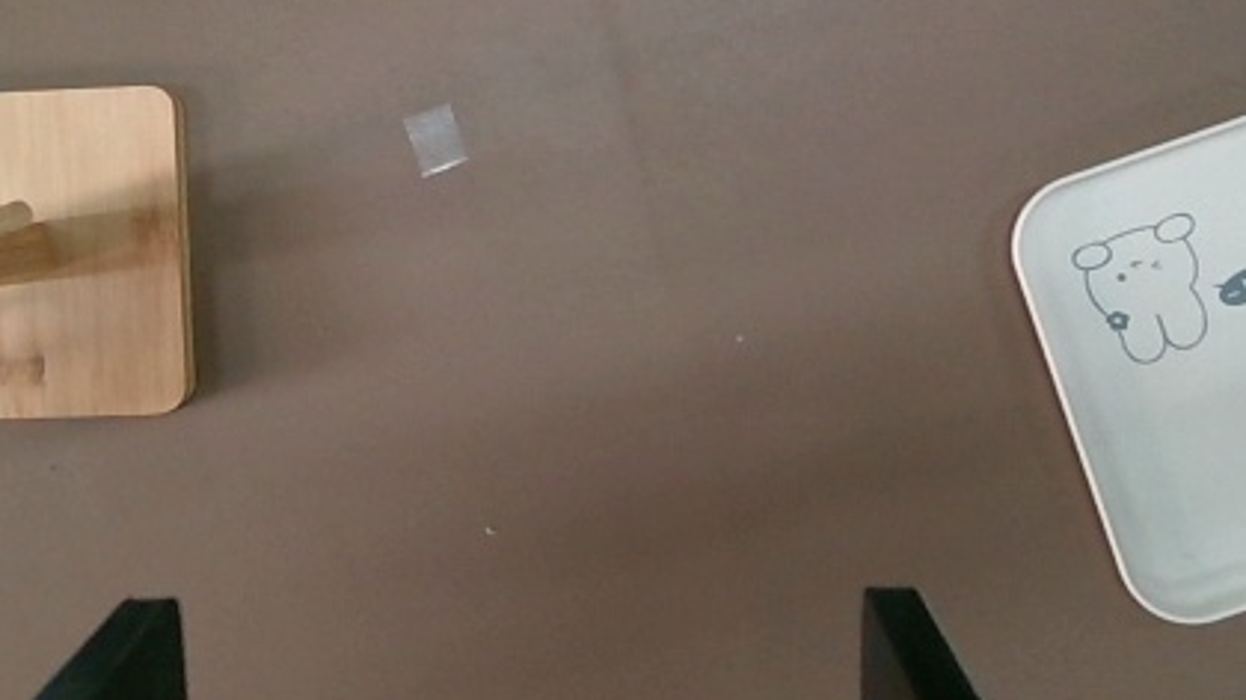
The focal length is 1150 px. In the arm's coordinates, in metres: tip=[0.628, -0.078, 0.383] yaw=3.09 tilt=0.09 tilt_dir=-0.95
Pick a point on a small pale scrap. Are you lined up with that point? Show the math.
Small pale scrap: pixel (431, 129)
Going straight down, the gripper lands at: (629, 298)
Gap right in the image ≈ -0.094 m
Gap up in the image ≈ 0.084 m
Image right, in the arm's axes = (cos(yaw), sin(yaw)) = (cos(3.09), sin(3.09)) = (-0.999, 0.052)
Image up, in the arm's axes = (-sin(yaw), cos(yaw)) = (-0.052, -0.999)
Move = gap right × image right + gap up × image up = -0.094 × (-0.999, 0.052) + 0.084 × (-0.052, -0.999) = (0.090, -0.089) m
New position = tip + move = (0.628, -0.078) + (0.090, -0.089) = (0.718, -0.167) m
Length of the move = √(0.090² + (-0.089)²) = 0.127 m
Lined up (within 0.02 m)? 0.127 ≥ 0.02, so no
